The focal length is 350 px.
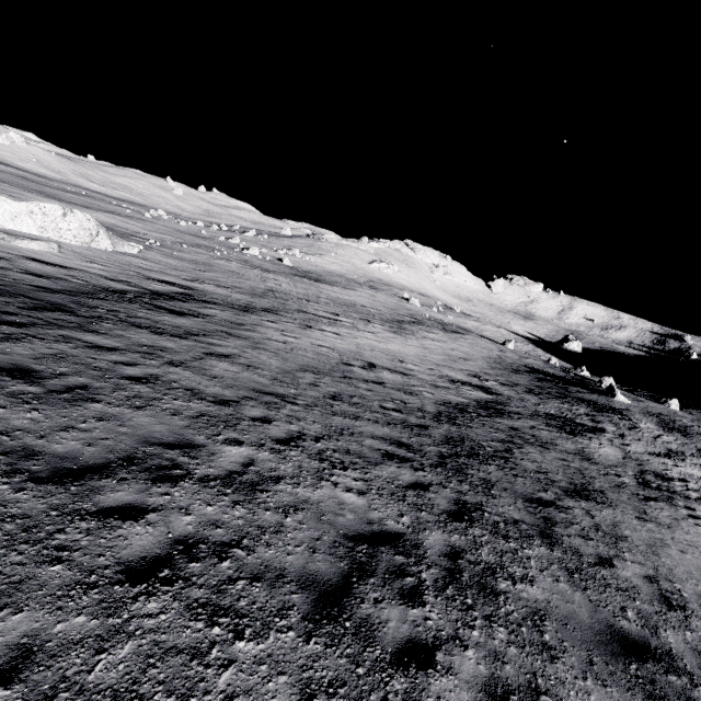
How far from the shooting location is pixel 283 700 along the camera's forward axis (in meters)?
3.27

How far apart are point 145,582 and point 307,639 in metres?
1.92

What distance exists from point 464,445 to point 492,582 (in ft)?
20.0

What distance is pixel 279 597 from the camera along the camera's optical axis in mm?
4293

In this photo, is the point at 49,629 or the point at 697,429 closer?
the point at 49,629

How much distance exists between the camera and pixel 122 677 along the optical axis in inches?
120

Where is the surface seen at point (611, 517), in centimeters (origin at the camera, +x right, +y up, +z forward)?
(731, -468, 981)

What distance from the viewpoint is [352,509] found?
257 inches

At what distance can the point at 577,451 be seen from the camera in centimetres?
1523

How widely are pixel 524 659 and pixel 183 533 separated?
4.77 m

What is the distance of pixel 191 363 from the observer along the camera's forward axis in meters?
10.9

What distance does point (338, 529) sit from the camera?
588 cm

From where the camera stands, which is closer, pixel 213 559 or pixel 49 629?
pixel 49 629

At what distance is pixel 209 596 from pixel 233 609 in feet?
1.05

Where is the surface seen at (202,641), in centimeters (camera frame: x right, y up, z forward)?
(-150, -293, 353)

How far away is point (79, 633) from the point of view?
10.7ft

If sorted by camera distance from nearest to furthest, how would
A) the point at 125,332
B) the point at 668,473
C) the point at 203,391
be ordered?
1. the point at 203,391
2. the point at 125,332
3. the point at 668,473

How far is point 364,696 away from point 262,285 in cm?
3141

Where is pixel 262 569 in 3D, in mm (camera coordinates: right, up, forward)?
(-1162, -2879, 4617)

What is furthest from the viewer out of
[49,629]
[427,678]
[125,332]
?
[125,332]

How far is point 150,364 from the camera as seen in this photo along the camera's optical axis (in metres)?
9.88

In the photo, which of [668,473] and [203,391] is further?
[668,473]

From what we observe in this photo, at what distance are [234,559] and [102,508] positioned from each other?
191 centimetres
